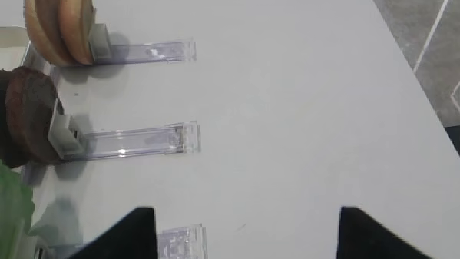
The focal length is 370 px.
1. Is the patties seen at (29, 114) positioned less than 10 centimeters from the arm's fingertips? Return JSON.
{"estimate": false}
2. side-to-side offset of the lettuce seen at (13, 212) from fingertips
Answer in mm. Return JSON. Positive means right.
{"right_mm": -181}
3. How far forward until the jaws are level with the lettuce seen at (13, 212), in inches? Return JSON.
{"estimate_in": 6.0}
